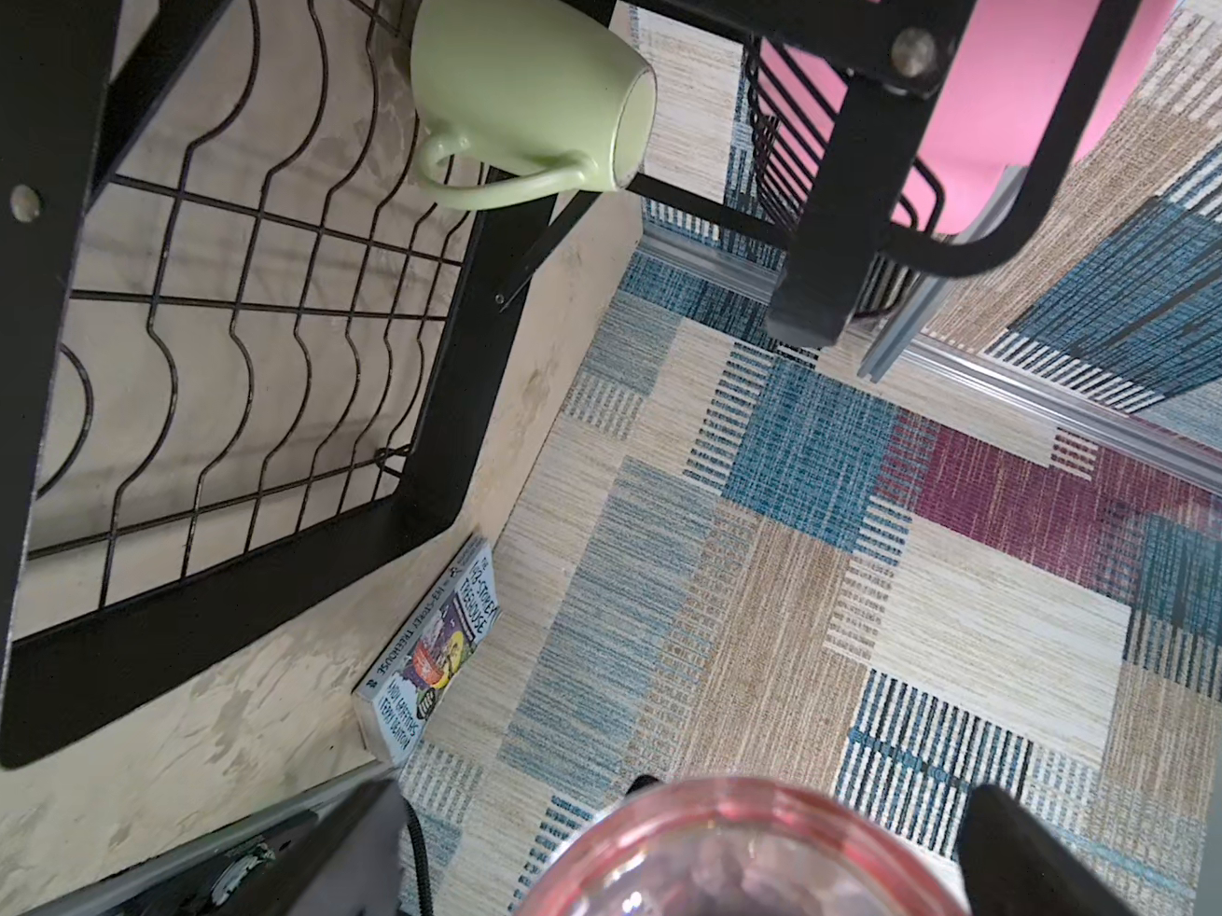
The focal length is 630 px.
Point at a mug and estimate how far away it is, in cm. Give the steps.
Pixel: (538, 94)
Edges: (413, 88), (654, 77)
Size in the image = sqrt((654 - 413)^2 + (88 - 77)^2) = 241 px
Actual size ≈ 11.6 cm
Depth = focal length * actual size / size in the image = 630 * 11.6 / 241 = 30.3 cm
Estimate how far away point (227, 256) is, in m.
0.262
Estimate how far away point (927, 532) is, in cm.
85.5
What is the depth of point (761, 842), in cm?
8.9
